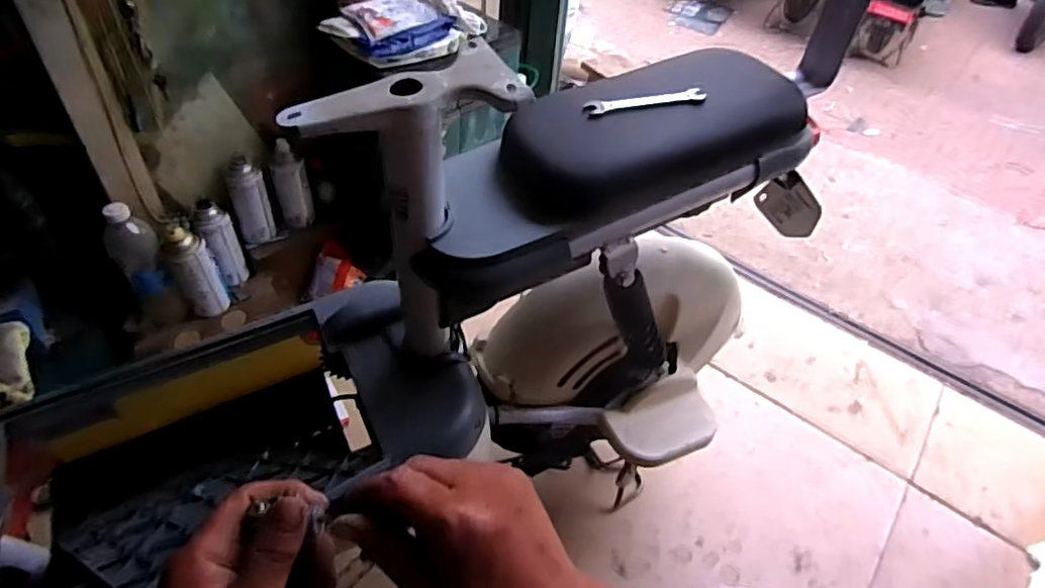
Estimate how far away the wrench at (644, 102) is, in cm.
60.8
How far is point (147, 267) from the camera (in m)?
0.93
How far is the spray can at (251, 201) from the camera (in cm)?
107.2
